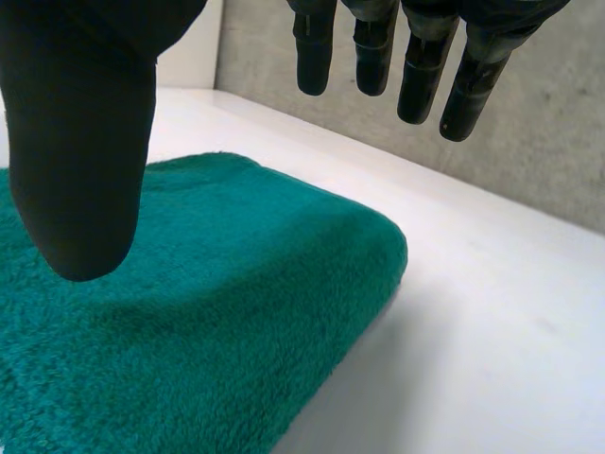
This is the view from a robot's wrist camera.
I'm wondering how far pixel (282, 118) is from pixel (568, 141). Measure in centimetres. Approximately 47.6 centimetres.
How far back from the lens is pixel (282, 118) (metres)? It's 0.739 metres away.
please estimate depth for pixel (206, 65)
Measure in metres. 0.839 metres or so.
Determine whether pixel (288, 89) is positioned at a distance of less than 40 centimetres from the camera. no
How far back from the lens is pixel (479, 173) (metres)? 0.584 metres, roughly.
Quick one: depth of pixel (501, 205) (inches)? About 20.0 inches from the camera.
